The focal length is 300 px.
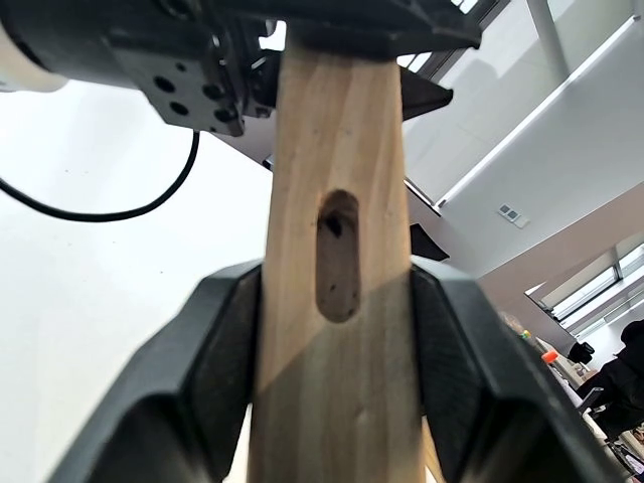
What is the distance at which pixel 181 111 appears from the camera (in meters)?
0.109

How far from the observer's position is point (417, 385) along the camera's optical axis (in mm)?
75

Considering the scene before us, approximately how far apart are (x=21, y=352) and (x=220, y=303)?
10.56 inches

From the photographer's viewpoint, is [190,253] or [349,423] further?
[190,253]

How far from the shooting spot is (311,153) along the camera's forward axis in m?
0.090

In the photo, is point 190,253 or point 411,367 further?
point 190,253

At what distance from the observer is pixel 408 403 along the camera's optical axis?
0.074 m

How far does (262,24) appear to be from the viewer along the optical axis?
0.117 m

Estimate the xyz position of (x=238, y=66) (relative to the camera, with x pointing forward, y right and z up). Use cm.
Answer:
(10.9, -3.2, 6.7)

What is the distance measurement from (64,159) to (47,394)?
0.317 metres

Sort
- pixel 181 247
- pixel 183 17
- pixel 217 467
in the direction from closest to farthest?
pixel 217 467, pixel 183 17, pixel 181 247

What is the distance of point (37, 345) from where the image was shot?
9.28 inches

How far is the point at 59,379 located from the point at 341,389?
0.871 ft

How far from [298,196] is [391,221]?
2.7cm

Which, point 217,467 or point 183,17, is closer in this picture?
point 217,467

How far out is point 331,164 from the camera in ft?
0.294

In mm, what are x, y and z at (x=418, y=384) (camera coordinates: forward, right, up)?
(75, 22, -32)

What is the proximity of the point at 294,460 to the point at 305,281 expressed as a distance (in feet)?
0.135

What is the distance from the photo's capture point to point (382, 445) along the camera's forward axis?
2.83 inches

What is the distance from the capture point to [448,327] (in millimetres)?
62

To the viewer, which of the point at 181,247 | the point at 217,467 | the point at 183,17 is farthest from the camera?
the point at 181,247

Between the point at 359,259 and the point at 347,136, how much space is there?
0.127ft

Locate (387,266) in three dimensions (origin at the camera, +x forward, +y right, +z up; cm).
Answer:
(8.3, 1.6, -0.3)
